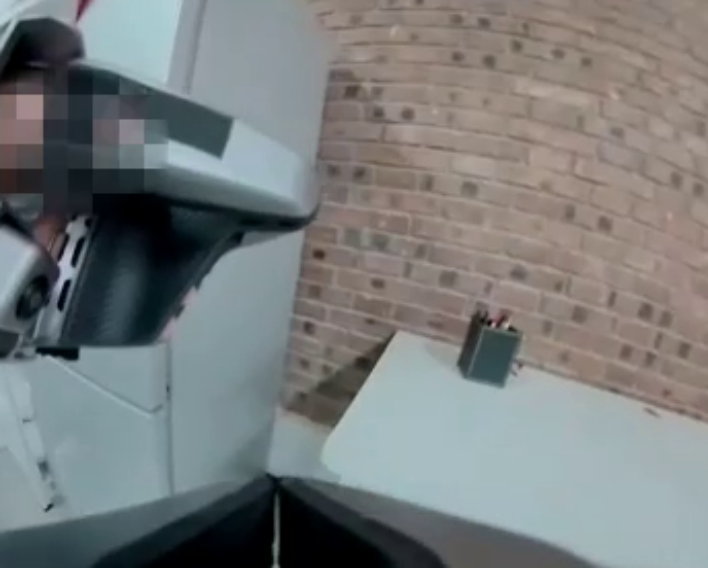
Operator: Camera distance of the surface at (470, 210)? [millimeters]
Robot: About 827 mm from the camera.
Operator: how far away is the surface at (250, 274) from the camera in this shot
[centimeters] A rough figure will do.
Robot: Looks like 61 cm.
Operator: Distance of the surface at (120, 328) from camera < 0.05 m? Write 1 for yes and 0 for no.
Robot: 0
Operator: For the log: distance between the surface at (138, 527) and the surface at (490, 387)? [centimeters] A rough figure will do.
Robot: roughly 70 cm
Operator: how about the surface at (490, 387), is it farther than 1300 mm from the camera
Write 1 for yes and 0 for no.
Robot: 0
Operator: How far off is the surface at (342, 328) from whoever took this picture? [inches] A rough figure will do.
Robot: Somewhere near 37 in.
